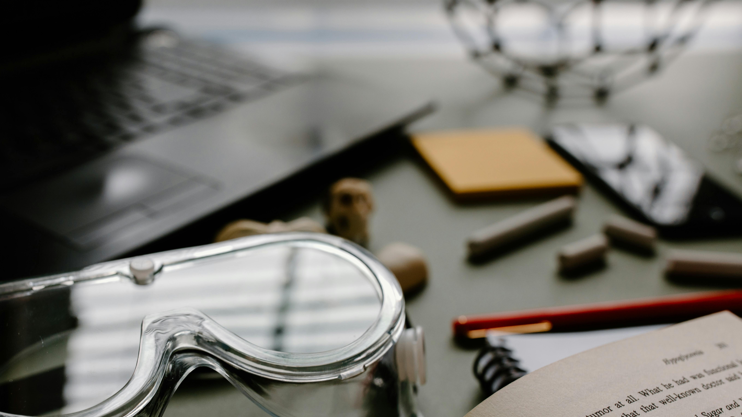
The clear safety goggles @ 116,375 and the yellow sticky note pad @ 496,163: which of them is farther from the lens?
The yellow sticky note pad
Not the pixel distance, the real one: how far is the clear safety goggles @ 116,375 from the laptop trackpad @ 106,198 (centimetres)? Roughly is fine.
13 cm
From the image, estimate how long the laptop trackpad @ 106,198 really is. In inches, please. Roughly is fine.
4 in
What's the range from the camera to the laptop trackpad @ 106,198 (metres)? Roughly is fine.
0.37 m
